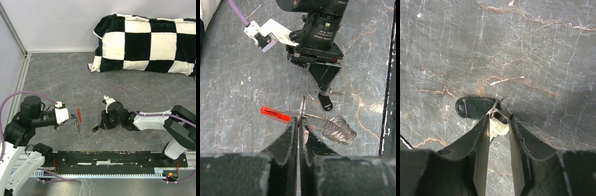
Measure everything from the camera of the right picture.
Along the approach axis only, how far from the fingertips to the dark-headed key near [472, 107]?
1.9 centimetres.
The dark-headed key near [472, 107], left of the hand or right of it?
Left.
